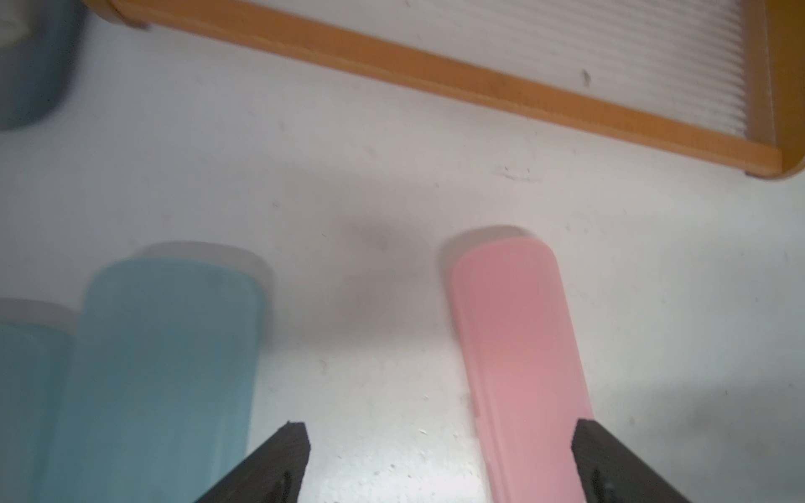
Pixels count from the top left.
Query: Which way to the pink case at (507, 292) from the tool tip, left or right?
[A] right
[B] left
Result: A
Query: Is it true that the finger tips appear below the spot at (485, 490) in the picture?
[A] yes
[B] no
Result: B
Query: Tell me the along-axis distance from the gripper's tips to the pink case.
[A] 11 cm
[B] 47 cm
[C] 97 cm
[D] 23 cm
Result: A
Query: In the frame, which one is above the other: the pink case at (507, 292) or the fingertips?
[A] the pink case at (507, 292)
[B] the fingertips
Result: A
